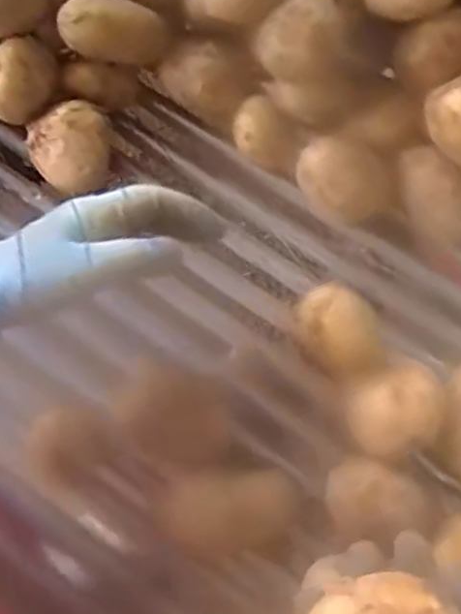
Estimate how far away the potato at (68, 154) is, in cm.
55.7
